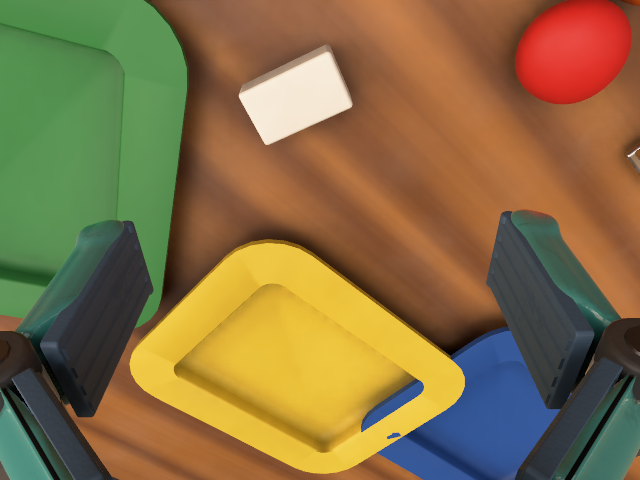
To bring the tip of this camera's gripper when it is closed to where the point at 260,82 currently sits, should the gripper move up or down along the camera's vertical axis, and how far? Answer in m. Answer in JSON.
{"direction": "up", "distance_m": 0.080}

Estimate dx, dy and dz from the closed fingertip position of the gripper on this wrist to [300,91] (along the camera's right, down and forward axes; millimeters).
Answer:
(-9, -75, 103)

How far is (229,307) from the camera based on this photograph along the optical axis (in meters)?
0.312

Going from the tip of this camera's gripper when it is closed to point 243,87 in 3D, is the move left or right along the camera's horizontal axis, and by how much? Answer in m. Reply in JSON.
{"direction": "left", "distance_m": 0.038}

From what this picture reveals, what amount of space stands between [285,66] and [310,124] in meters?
0.031

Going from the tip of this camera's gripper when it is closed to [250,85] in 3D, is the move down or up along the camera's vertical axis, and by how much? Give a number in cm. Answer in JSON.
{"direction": "up", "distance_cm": 8.0}

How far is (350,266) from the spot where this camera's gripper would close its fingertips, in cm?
18.7

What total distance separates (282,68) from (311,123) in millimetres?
30

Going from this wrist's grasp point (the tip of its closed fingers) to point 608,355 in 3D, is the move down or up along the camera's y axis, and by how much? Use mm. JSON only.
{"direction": "down", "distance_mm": 18}

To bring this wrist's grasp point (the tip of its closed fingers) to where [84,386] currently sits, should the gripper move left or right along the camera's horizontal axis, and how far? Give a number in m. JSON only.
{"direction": "left", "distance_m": 0.049}

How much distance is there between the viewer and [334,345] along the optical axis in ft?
1.161

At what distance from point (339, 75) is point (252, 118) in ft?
0.158

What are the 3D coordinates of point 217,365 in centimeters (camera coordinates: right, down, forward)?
(-7.6, 9.3, 36.2)

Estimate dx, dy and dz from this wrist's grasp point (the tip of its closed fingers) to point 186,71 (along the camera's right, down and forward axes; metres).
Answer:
(-0.062, -0.082, 0.094)

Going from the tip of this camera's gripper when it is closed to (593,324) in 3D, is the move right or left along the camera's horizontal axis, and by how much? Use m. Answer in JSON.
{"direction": "right", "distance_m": 0.055}

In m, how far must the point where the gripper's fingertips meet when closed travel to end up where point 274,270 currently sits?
0.163

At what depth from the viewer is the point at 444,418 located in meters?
0.403

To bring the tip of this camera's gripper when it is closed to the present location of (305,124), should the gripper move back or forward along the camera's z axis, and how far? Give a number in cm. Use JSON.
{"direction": "forward", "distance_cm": 11.2}

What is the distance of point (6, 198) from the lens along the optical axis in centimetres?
28.2

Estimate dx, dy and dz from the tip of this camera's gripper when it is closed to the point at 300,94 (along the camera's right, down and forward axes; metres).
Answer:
(-0.009, -0.074, 0.104)
